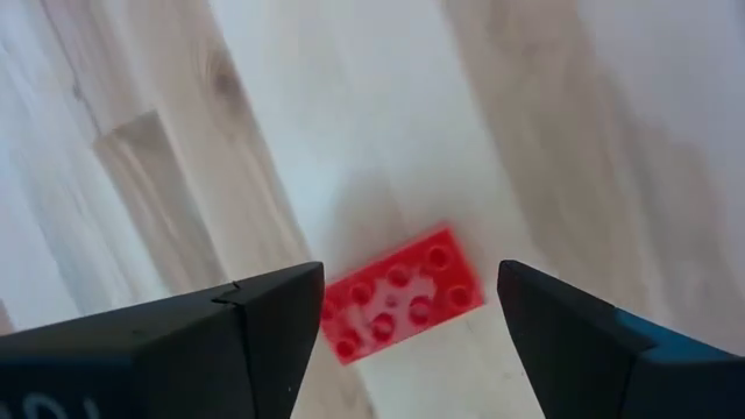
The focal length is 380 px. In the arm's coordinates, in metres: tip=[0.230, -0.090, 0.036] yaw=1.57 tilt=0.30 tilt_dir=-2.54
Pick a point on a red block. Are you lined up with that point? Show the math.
Red block: pixel (414, 289)
Where the gripper would land: (418, 256)
Gap right in the picture: about -0.001 m
Gap up in the picture: about -0.012 m
Picture right, in the arm's axes = (cos(yaw), sin(yaw)) = (cos(1.57), sin(1.57)) = (0.001, 1.000)
Picture up, in the arm's axes = (-sin(yaw), cos(yaw)) = (-1.000, 0.001)
Move = gap right * picture right + gap up * picture up = -0.001 * (0.001, 1.000) + (-0.012) * (-1.000, 0.001) = (0.012, -0.001) m
Target = tip + move = (0.230, -0.090) + (0.012, -0.001) = (0.242, -0.091) m
Length of the move = sqrt(0.012^2 + (-0.001)^2) = 0.012 m
Lined up (within 0.02 m)? 0.012 < 0.02, so yes
